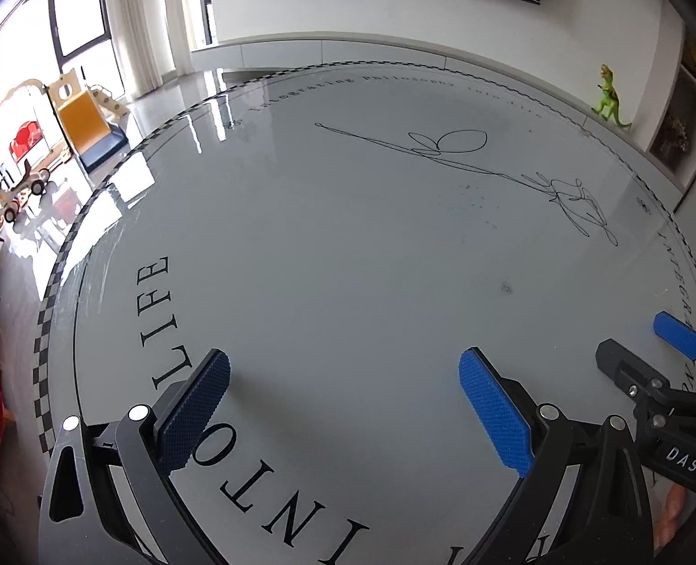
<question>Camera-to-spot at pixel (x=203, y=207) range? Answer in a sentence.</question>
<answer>The spot at pixel (x=203, y=207) has a depth from the camera of 17.2 centimeters.</answer>
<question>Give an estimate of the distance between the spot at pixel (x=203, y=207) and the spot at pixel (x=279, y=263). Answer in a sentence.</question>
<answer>A string stretched from the spot at pixel (x=203, y=207) to the spot at pixel (x=279, y=263) would measure 8.1 centimeters.</answer>
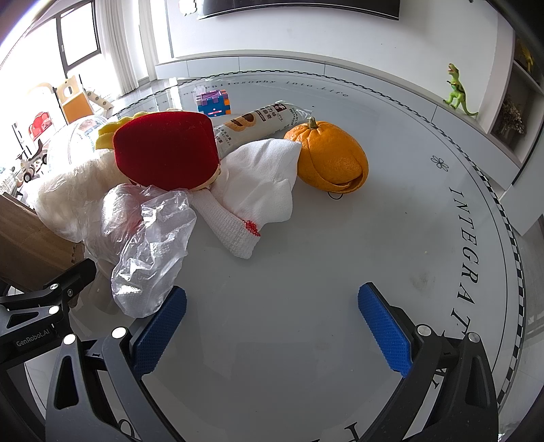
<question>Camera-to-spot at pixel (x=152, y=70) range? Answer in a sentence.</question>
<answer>The spot at pixel (x=152, y=70) has a depth from the camera of 217.6 centimeters.</answer>
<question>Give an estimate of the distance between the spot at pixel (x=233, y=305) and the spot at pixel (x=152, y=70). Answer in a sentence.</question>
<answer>A string stretched from the spot at pixel (x=233, y=305) to the spot at pixel (x=152, y=70) would measure 381.6 centimeters.</answer>
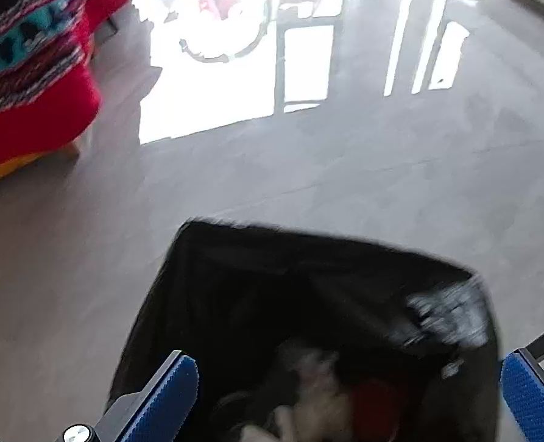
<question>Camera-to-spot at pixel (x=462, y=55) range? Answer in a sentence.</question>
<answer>The spot at pixel (x=462, y=55) has a depth from the camera of 109.6 centimeters.</answer>
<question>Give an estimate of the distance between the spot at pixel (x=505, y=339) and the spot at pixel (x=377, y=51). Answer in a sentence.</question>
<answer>A string stretched from the spot at pixel (x=505, y=339) to the spot at pixel (x=377, y=51) would measure 94.5 centimeters.</answer>
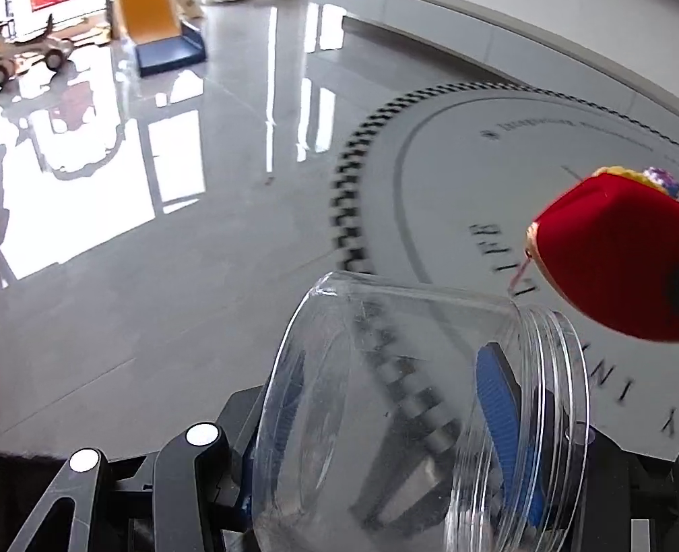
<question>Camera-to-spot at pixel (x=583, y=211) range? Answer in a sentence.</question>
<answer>The spot at pixel (x=583, y=211) has a depth from the camera of 13.1 centimeters.</answer>
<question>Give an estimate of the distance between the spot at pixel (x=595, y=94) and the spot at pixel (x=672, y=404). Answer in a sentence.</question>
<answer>A string stretched from the spot at pixel (x=595, y=94) to the spot at pixel (x=672, y=404) would measure 138.9 centimeters.</answer>
